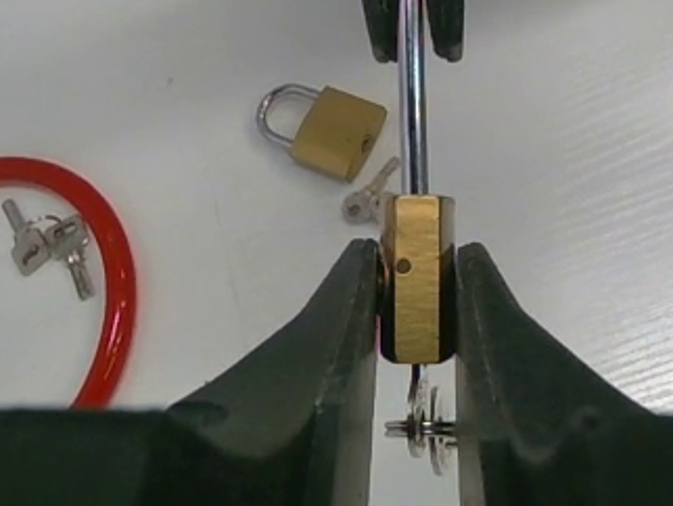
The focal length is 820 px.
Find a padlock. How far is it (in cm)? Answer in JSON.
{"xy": [335, 136], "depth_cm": 35.4}
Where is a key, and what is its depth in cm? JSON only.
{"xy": [28, 241], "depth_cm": 37.1}
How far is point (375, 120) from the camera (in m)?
0.356
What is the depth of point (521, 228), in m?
0.336
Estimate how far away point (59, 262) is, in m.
0.369
